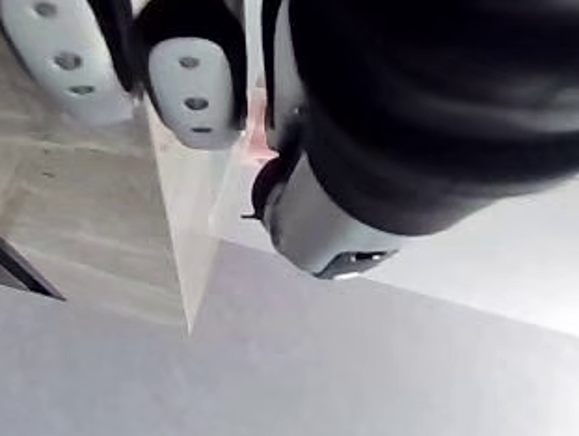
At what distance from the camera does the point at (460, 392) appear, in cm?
146.4 cm
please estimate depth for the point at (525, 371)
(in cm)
146.8 cm
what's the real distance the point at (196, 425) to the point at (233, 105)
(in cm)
149.5 cm
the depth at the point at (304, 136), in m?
0.086 m
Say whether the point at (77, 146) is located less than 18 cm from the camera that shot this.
No
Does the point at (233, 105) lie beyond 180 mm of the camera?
No
